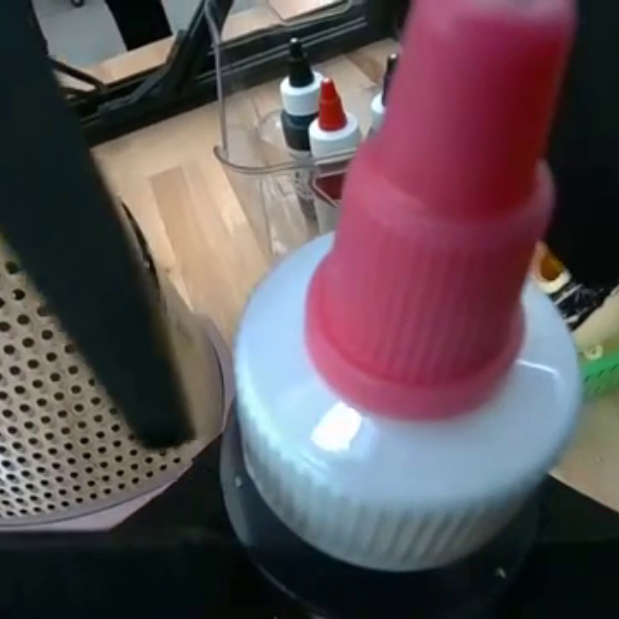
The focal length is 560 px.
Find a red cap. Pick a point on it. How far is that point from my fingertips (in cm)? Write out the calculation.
Where the fingertips would meet: pixel (344, 412), depth: about 11.0 cm
Red cap: pixel (415, 317), depth: about 4.8 cm
Forward = object depth - fingertip depth = 4.8 - 11.0 = -6.2 cm
Right of the fingertips: about 0.1 cm
Down from the fingertips: about -1.9 cm
Straight-line distance = sqrt(forward^2 + right^2 + down^2) = sqrt((-6.2)^2 + 0.1^2 + (-1.9)^2) = 6.5 cm
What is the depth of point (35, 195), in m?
0.040
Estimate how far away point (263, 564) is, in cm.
6.2
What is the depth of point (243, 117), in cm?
50.6
